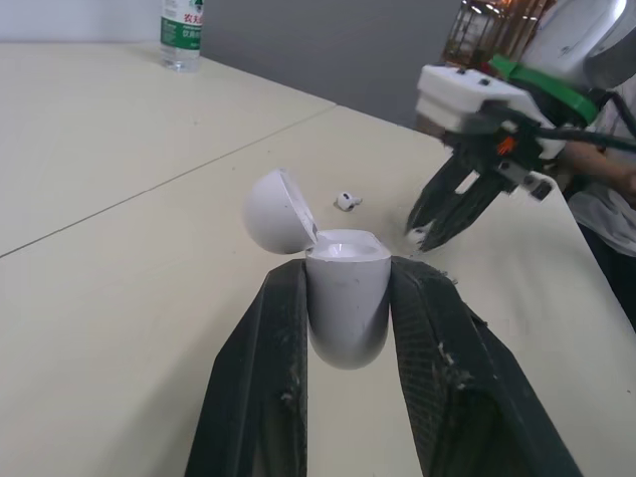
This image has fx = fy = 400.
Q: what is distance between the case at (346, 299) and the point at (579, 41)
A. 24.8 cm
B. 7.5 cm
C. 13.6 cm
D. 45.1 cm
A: A
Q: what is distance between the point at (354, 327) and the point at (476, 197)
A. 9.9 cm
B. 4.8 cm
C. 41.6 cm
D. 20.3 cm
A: D
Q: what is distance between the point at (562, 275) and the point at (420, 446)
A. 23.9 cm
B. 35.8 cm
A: B
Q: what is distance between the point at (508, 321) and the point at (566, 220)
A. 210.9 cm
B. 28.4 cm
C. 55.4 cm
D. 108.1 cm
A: B
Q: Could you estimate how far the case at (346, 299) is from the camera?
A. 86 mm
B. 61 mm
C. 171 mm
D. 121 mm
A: A
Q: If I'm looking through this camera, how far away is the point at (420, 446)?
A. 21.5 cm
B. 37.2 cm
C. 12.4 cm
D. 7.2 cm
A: D
